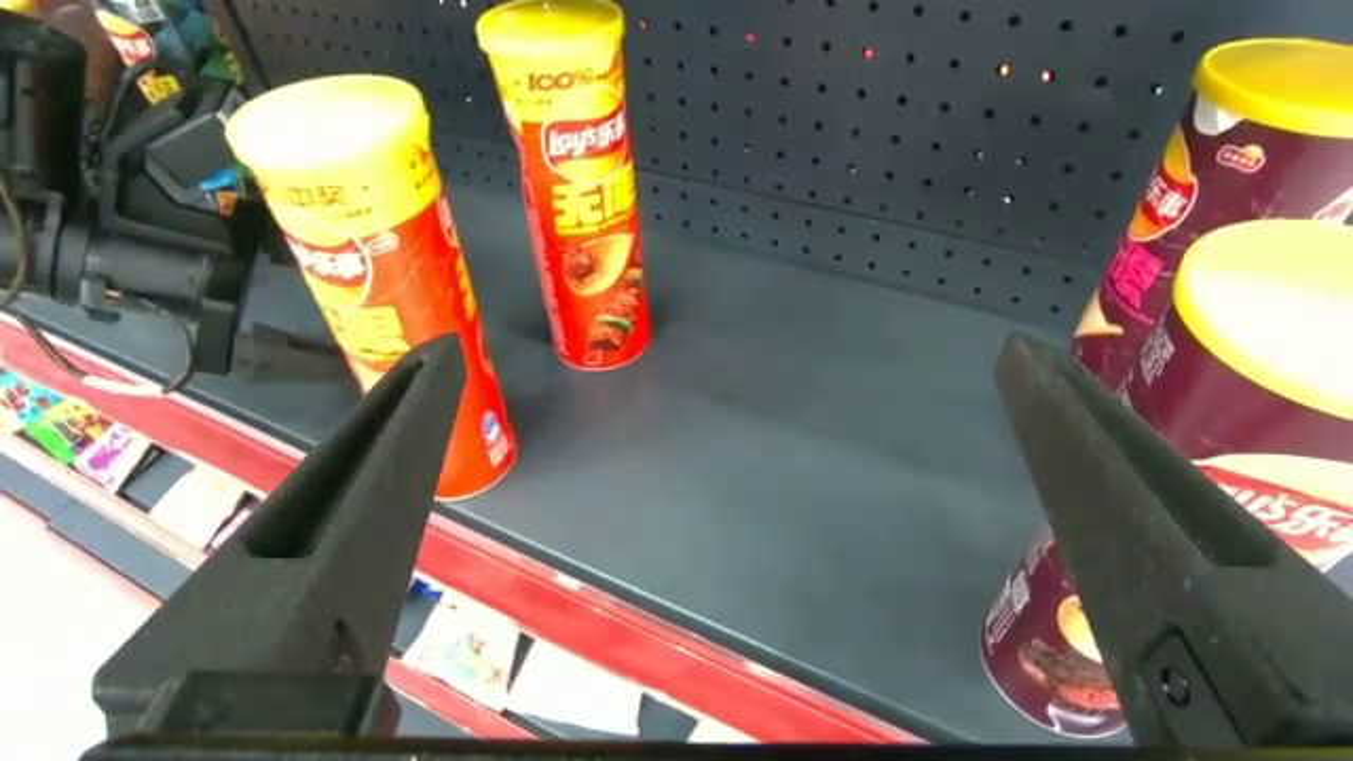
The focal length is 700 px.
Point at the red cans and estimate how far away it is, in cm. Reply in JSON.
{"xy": [383, 297], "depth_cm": 27.5}
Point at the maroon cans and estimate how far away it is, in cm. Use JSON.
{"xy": [1248, 442], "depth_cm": 16.1}
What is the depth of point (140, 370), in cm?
48.3
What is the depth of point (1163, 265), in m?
0.298
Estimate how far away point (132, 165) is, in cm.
35.2
